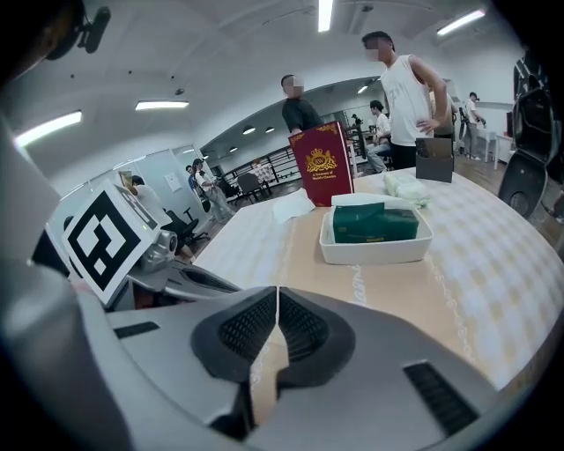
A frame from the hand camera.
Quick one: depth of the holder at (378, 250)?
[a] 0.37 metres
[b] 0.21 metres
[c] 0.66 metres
[b]
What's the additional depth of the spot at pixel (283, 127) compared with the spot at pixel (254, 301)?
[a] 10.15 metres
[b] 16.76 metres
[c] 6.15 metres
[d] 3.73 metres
[d]
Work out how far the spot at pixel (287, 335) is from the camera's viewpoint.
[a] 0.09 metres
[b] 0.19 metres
[a]
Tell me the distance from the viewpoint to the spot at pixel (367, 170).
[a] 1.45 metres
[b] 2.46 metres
[b]
